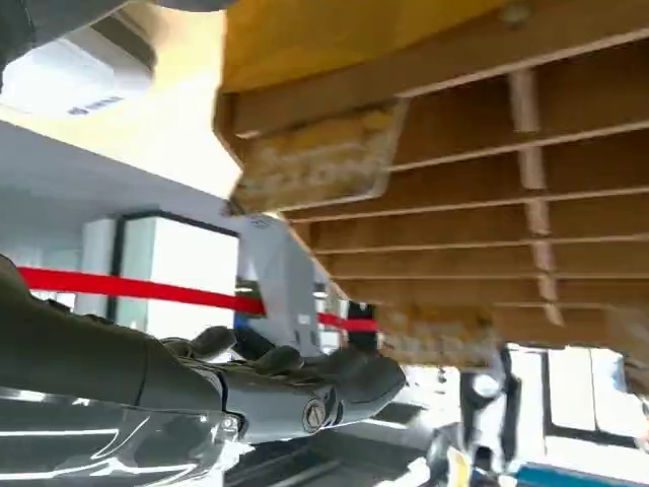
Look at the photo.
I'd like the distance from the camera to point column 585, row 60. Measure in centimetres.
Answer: 13.3 cm
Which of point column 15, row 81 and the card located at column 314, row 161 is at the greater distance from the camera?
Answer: point column 15, row 81
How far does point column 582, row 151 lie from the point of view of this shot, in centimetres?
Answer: 15.2 cm
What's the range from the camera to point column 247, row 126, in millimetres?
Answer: 160 mm
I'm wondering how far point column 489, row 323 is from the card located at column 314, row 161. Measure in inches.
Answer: 5.2 in
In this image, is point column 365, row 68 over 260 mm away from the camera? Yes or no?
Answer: no
